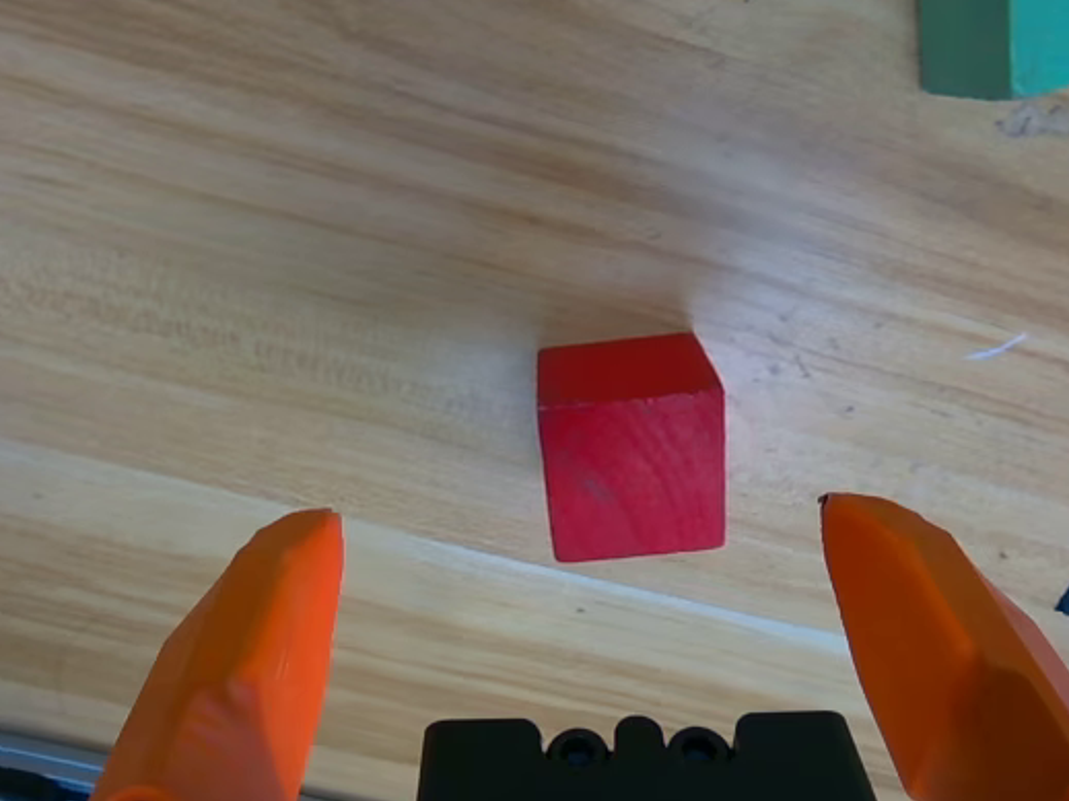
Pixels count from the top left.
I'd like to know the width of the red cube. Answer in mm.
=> 39
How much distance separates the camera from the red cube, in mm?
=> 171
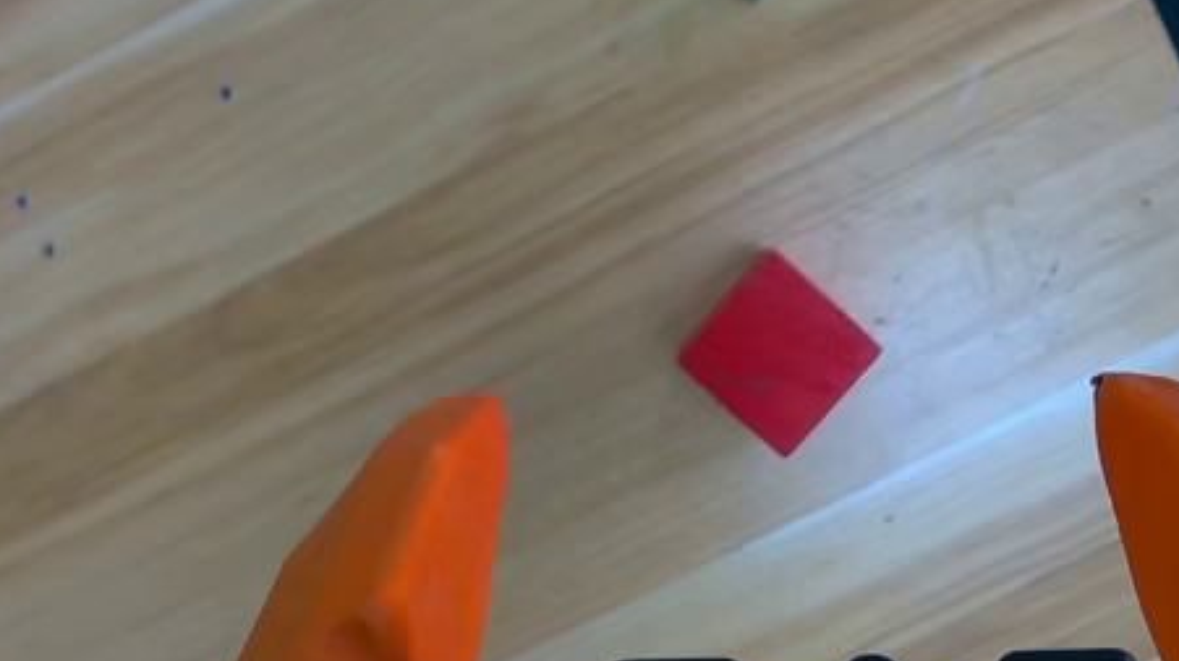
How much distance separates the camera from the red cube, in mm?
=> 271
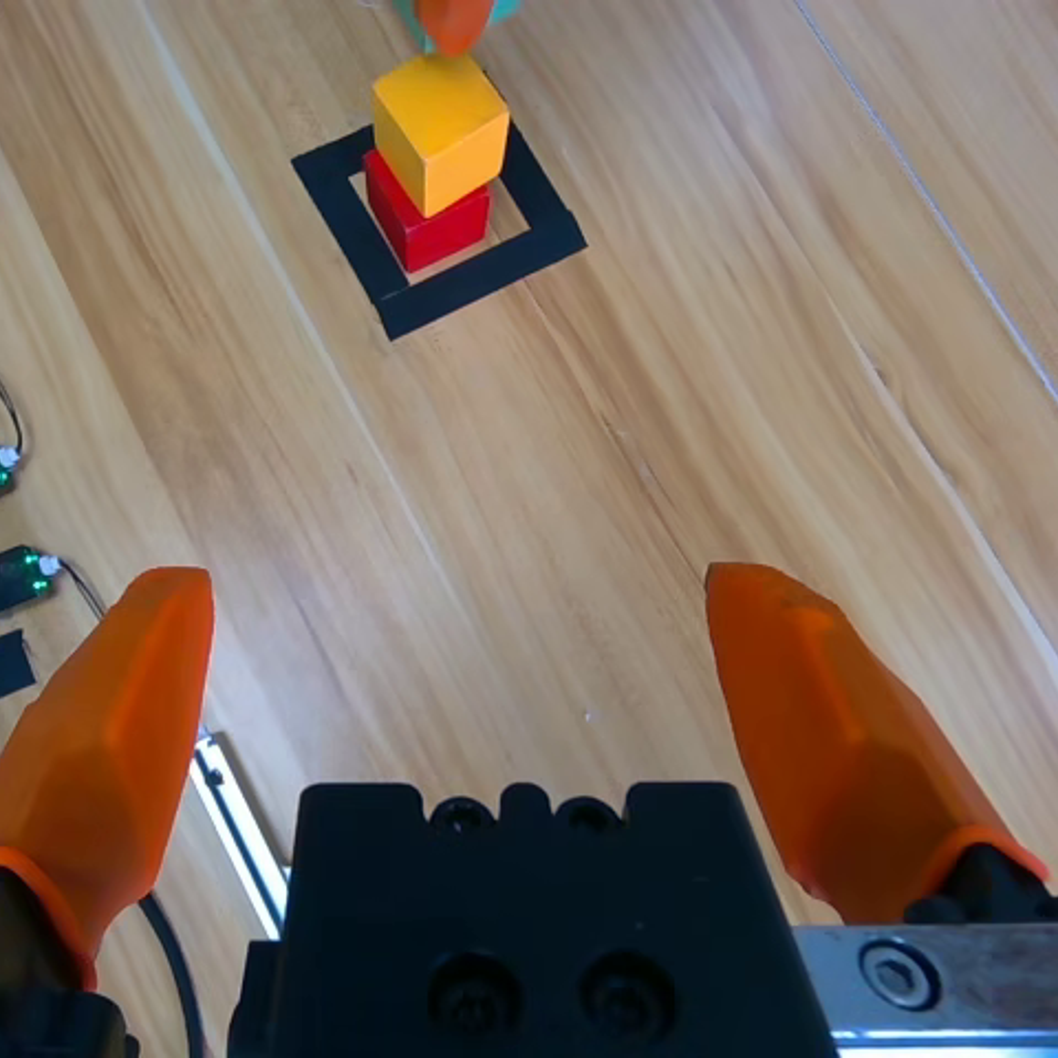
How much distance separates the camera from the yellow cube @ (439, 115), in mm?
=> 319
